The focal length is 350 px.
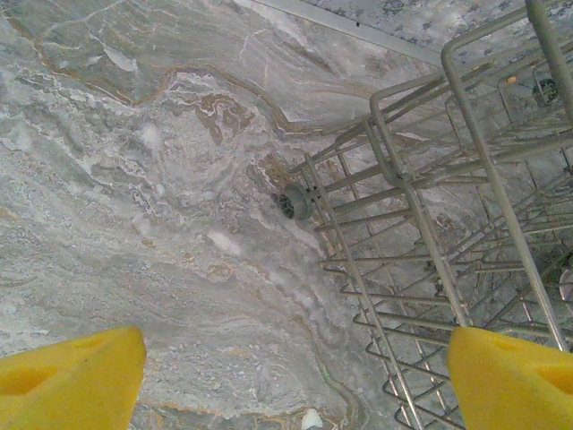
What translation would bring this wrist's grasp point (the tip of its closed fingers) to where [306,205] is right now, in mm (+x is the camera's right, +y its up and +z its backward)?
(12, 44, -213)

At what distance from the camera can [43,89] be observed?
26.9cm

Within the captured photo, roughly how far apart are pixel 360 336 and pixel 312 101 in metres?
0.248

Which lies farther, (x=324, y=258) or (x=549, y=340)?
(x=549, y=340)

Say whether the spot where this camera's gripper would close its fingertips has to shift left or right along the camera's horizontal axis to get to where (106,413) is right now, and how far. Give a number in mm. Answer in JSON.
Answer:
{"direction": "left", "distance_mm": 42}

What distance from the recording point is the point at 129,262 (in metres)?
0.276

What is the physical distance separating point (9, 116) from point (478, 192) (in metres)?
0.495

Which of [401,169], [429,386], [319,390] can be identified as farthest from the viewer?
[429,386]

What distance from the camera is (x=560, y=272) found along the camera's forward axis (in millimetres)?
489

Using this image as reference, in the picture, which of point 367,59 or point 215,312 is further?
point 367,59

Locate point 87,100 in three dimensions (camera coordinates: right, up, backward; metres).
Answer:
(-0.165, 0.093, -0.281)

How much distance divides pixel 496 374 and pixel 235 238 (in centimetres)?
26.0

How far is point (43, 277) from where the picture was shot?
0.823 ft

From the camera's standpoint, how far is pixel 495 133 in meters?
0.494

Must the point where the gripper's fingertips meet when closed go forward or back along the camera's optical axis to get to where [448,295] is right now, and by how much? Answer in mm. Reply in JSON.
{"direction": "forward", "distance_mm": 95}

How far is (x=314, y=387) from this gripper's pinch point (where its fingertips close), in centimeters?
26.3

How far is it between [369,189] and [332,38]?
0.583ft

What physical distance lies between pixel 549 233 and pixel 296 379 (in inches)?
17.24

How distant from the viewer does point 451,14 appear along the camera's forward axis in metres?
0.427

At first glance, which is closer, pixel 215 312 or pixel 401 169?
pixel 401 169

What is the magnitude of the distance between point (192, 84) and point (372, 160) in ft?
0.668

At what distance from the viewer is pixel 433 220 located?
1.375 feet

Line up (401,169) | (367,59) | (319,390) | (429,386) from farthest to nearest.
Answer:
(367,59) → (429,386) → (319,390) → (401,169)

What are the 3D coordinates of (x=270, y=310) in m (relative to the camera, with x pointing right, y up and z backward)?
(-0.018, -0.086, -0.318)

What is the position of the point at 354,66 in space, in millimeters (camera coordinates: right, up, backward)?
(74, 172, -405)

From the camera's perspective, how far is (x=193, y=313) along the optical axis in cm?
29.0

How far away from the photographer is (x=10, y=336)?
9.37 inches
